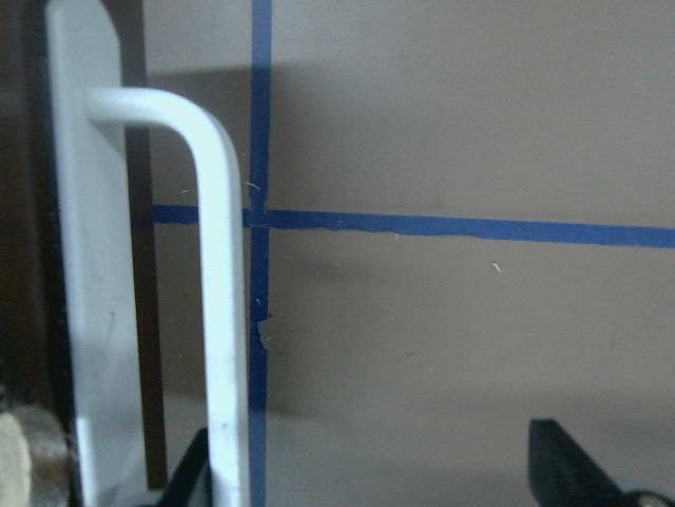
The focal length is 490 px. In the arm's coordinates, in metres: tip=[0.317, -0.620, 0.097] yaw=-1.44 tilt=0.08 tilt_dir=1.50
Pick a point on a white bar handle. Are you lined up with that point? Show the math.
White bar handle: pixel (222, 296)
Spot straight below the gripper: (378, 349)
Error right in the picture: about -0.040 m
Error up in the picture: about 0.051 m
Picture right, in the arm's axes = (cos(yaw), sin(yaw)) = (cos(-1.44), sin(-1.44)) = (0.130, -0.991)
Picture up, in the arm's axes = (-sin(yaw), cos(yaw)) = (0.991, 0.130)
Move = error right * picture right + error up * picture up = -0.040 * (0.130, -0.991) + 0.051 * (0.991, 0.130) = (0.045, 0.046) m
New position = tip + move = (0.317, -0.620) + (0.045, 0.046) = (0.362, -0.574) m
Length of the move = sqrt(0.045^2 + 0.046^2) = 0.064 m
Lined up (within 0.02 m)? 0.064 >= 0.02, so no
